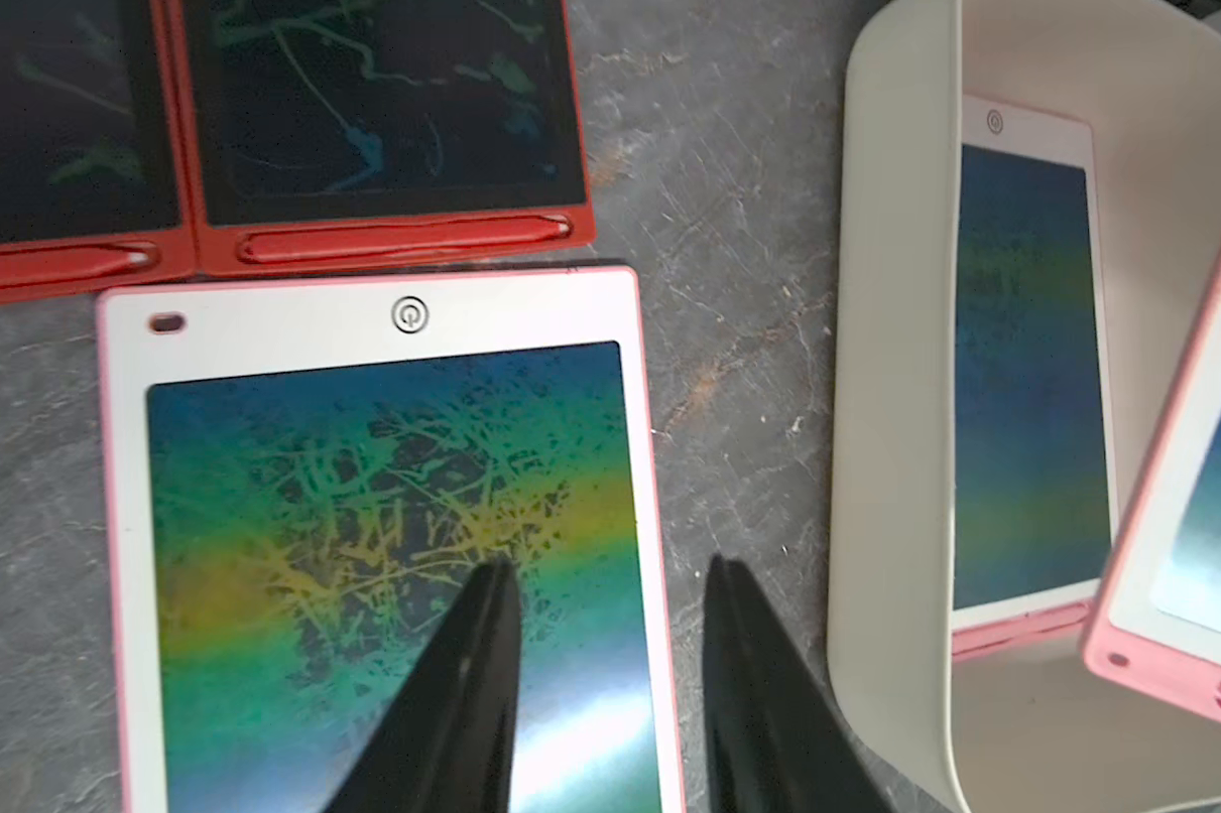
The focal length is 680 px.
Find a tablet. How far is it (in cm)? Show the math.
Pixel: (360, 437)
Edges: (116, 628), (664, 600)
Apparent span = √((664 − 116)² + (628 − 600)²) = 549 px
True span ≈ 19.3 cm
Distance from the camera = focal length × true span ÷ apparent span = 680 × 19.3 ÷ 549 = 23.9 cm
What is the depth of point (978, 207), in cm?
40.3
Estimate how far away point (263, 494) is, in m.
0.228
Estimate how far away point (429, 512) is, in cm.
25.1
